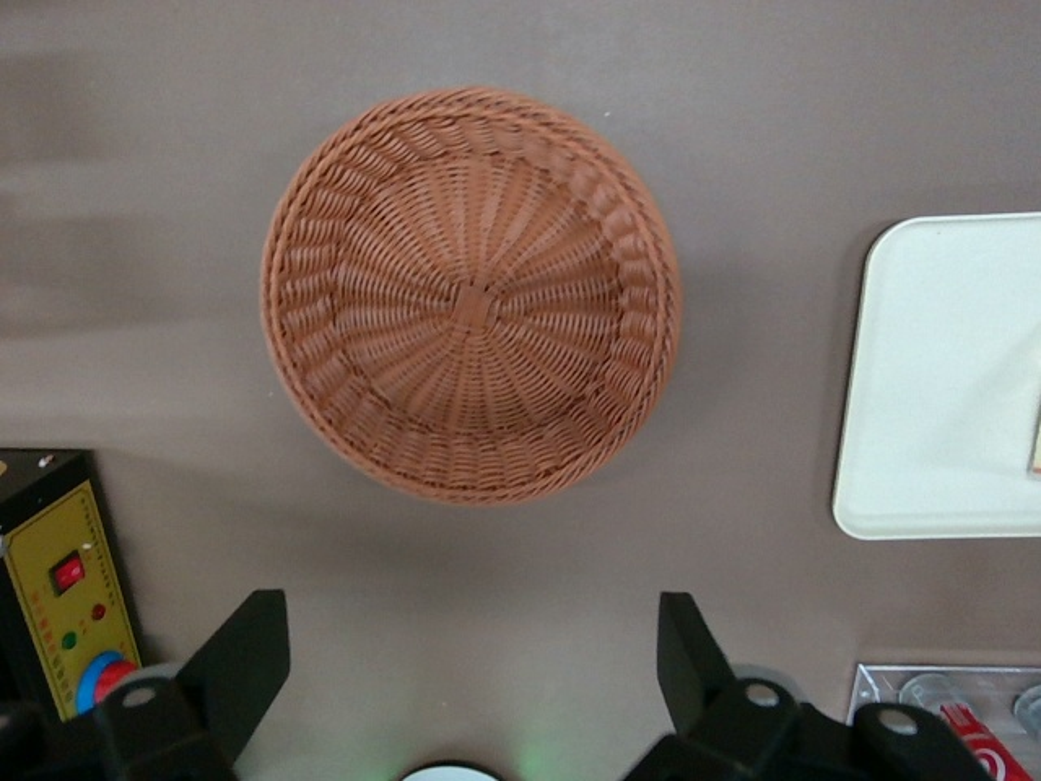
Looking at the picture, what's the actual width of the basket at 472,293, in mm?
Approximately 286 millimetres.
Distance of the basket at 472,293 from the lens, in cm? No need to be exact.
Approximately 47 centimetres.
